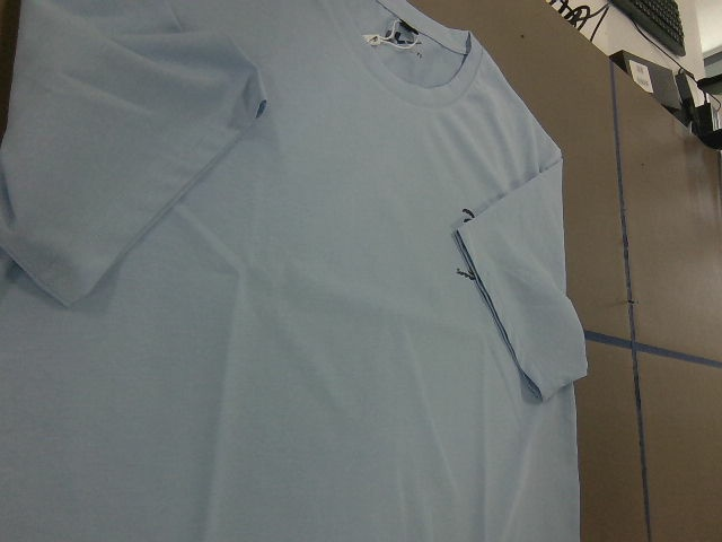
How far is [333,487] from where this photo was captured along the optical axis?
0.332 meters

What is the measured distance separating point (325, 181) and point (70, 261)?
173 mm

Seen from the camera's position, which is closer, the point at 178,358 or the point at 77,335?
the point at 77,335

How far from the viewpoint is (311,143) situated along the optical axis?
1.202 feet

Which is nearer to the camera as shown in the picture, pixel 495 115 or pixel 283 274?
pixel 283 274

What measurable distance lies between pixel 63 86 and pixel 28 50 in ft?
0.074

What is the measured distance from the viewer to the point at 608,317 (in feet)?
1.974

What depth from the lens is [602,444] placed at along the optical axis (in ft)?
1.799

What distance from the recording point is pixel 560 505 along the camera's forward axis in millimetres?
482

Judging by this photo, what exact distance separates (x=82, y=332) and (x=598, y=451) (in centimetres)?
50.0

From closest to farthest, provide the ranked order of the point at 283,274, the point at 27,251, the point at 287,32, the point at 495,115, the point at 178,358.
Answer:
the point at 27,251 → the point at 178,358 → the point at 283,274 → the point at 287,32 → the point at 495,115

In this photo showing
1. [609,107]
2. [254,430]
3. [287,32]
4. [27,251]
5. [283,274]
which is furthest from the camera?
[609,107]

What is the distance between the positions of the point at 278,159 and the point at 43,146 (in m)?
0.135

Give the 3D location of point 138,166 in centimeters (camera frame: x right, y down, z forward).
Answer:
(-12.2, -5.8, 28.5)

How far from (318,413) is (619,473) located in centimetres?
40.0

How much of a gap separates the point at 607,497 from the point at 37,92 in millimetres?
592

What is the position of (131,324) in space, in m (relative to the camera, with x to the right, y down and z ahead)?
(-0.119, 0.026, 0.271)

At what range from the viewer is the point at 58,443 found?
24.2 cm

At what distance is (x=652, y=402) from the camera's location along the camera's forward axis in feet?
2.093

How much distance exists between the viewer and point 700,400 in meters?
0.734

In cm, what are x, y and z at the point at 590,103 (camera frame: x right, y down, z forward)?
(29.2, -21.8, 66.9)

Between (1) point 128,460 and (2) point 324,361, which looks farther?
(2) point 324,361

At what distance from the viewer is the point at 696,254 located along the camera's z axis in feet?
2.695
